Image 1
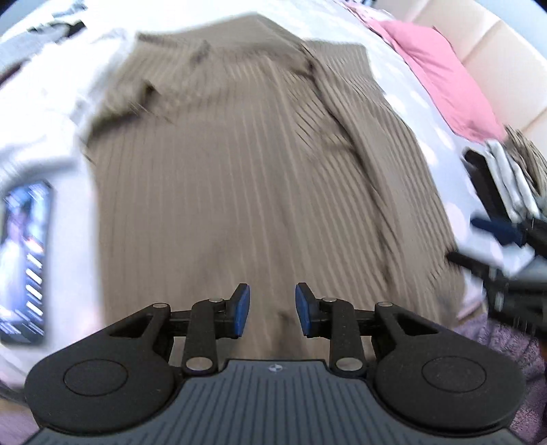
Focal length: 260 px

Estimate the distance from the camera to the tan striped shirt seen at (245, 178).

It's about 24.4 cm away.

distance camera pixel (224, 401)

The depth is 4.5 cm.

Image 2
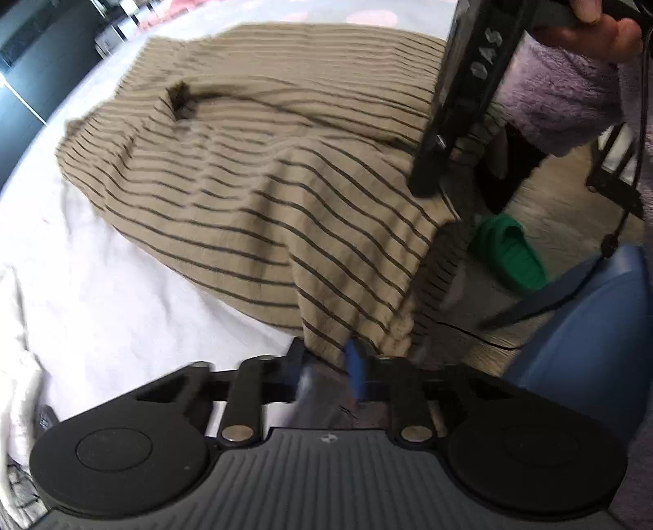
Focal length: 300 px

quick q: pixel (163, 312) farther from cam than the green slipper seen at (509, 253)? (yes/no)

No.

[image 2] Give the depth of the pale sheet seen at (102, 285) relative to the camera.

Maybe 21.2 cm.

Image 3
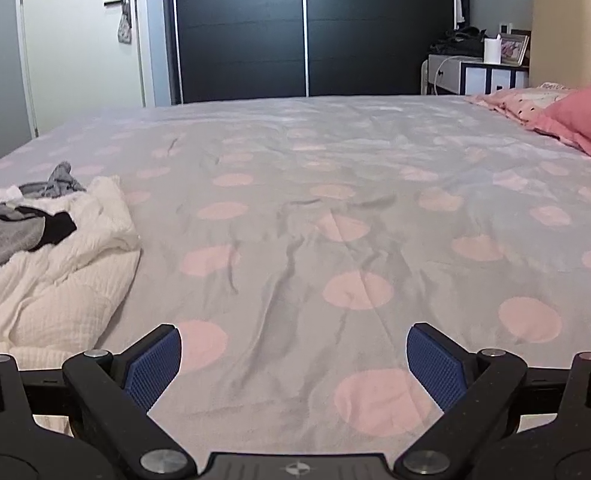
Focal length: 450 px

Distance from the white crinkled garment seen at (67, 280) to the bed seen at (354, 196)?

45.1 cm

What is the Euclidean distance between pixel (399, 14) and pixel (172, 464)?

I get 261.6 cm.

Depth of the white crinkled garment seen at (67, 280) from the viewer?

40.6 cm.

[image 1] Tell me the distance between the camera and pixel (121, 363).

The camera is 5.1 cm from pixel (121, 363).

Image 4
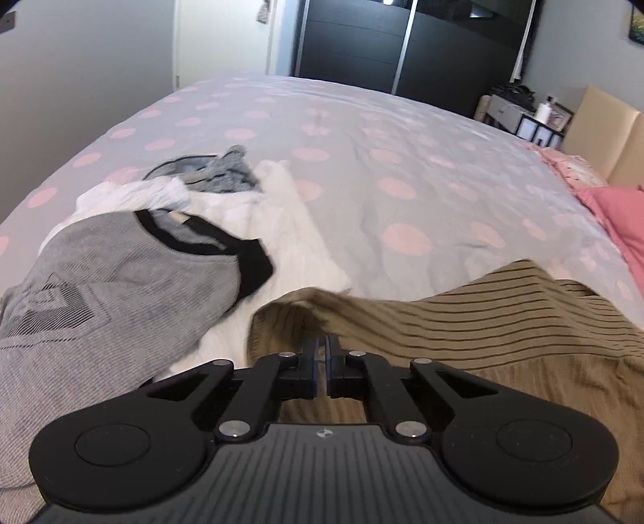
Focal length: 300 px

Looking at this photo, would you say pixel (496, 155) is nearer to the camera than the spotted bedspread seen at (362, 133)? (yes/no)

No.

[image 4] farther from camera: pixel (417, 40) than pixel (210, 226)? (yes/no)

Yes.

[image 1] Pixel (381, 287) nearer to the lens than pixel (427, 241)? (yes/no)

Yes.

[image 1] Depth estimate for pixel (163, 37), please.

Maybe 29.9 cm.

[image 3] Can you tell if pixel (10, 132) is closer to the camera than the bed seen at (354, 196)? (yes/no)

No.

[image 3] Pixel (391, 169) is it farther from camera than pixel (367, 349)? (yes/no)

Yes.

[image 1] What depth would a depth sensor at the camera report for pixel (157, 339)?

About 6.9 cm.

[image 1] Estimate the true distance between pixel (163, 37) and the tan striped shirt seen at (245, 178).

I'd say 30.3 cm.

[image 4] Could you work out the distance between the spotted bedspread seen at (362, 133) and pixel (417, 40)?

They're about 161.2 cm apart.

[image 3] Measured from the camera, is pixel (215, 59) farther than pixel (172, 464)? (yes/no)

Yes.

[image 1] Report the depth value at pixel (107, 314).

15.8 cm or so.

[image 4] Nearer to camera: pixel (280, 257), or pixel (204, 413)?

Pixel (204, 413) is nearer the lens.

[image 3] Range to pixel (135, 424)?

Roughly 6.9 cm from the viewpoint.

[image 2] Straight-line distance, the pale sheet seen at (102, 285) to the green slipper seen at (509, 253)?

Straight line: 70.9 cm.

